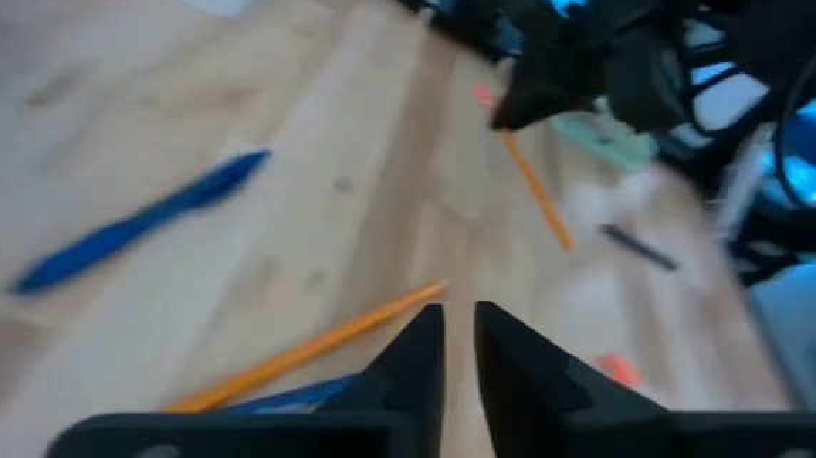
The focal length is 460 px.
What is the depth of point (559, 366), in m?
0.07
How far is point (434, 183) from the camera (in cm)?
34.1
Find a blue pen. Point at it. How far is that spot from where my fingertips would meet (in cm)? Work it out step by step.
Where the fingertips would meet: pixel (457, 323), depth ≈ 11.0 cm
Blue pen: pixel (216, 183), depth ≈ 23.9 cm
Ahead = object depth − fingertip depth = 23.9 − 11.0 = 12.9 cm
Right of the fingertips ≈ -11.4 cm
Down from the fingertips ≈ -5.0 cm
Total distance = √(ahead² + right² + down²) = √(12.9² + (-11.4)² + (-5.0)²) = 17.9 cm
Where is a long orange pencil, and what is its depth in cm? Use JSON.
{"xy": [206, 400], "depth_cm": 17.6}
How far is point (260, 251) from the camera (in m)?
0.23
